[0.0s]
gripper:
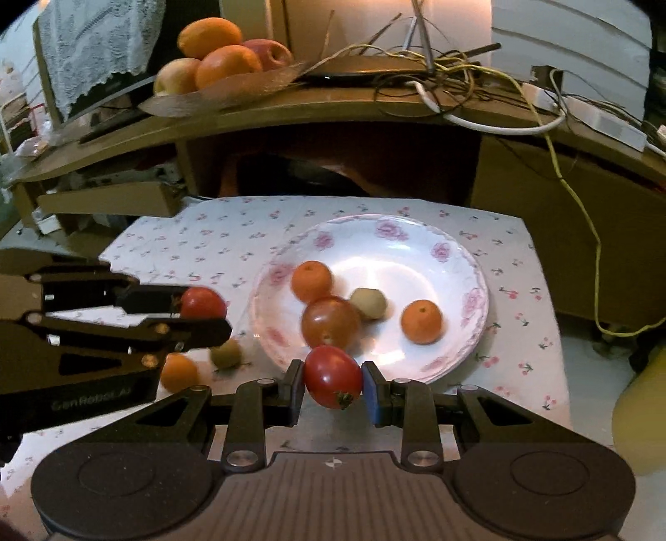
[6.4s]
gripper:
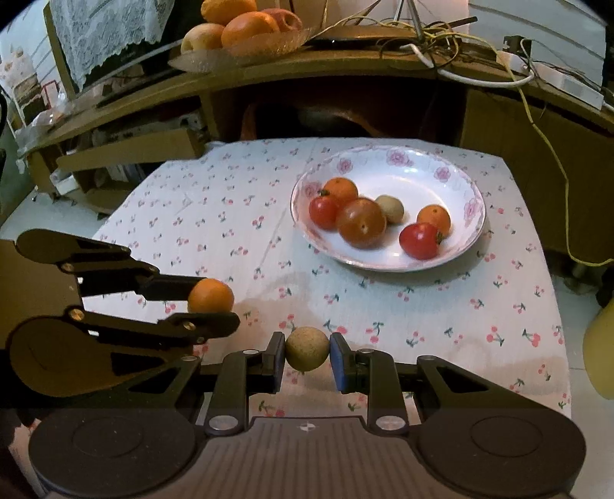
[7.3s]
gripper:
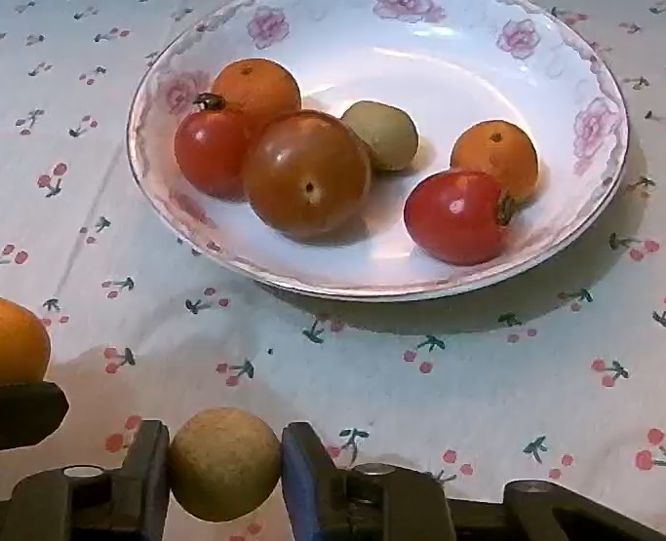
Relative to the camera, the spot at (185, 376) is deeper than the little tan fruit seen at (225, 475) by 94 mm.
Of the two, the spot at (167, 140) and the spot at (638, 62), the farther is the spot at (638, 62).
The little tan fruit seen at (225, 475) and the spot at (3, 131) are 245 mm apart.
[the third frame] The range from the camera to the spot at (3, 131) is 308 mm.
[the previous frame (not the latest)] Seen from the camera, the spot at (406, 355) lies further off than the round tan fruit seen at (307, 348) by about 51 mm.
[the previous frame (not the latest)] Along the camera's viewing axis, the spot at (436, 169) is 274 mm out.
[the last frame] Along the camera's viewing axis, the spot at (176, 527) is 191 mm out.
